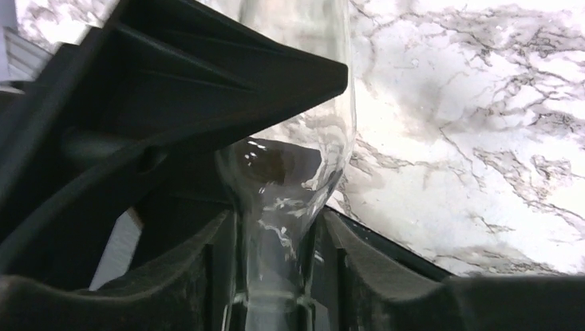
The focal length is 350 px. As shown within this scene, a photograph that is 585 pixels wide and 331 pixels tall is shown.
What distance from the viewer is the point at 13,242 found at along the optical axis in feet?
0.215

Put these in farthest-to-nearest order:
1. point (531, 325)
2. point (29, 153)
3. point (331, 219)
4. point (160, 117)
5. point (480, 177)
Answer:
point (480, 177), point (331, 219), point (160, 117), point (29, 153), point (531, 325)

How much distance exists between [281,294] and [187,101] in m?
0.075

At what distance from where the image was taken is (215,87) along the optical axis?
4.41 inches

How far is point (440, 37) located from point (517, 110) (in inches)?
3.22

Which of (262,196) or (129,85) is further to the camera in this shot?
(262,196)

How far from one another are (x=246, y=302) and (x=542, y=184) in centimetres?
25.4

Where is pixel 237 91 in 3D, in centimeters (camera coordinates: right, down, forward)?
(-1.8, -2.4, 11.2)

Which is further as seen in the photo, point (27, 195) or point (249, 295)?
point (249, 295)

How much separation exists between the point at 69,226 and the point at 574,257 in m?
0.333

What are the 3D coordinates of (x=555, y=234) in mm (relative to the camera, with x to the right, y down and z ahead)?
(206, 54, 267)

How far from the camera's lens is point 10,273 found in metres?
0.064

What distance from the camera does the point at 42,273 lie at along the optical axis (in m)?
0.073

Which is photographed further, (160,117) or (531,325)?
(160,117)

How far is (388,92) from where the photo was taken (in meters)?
0.308

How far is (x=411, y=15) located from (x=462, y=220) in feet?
0.589

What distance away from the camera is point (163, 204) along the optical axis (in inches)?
6.35

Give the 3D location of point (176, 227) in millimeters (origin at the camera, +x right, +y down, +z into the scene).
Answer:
(-52, 28, 156)

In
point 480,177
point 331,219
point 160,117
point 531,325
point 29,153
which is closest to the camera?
point 531,325

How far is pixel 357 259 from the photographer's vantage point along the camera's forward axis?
88 mm

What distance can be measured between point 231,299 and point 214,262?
0.033 metres

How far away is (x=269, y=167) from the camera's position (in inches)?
5.37

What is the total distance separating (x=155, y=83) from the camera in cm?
11.0
